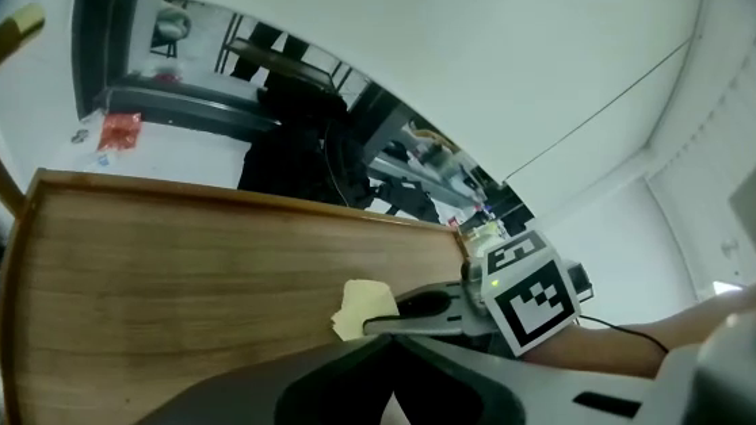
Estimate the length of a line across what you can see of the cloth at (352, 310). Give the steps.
Actual span: about 7.0 cm
Endpoints: (332, 324), (389, 286)
Apparent span = sqrt((389 - 332)^2 + (324 - 286)^2) = 69 px
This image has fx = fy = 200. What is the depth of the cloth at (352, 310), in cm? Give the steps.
Distance from the camera = focal length * actual span / apparent span = 200 * 7.0 / 69 = 20.3 cm
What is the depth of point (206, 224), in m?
0.146
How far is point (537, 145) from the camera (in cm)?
85.8
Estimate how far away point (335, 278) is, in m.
0.216
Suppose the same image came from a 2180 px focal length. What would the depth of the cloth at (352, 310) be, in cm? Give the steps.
Distance from the camera = focal length * actual span / apparent span = 2180 * 7.0 / 69 = 221.2 cm
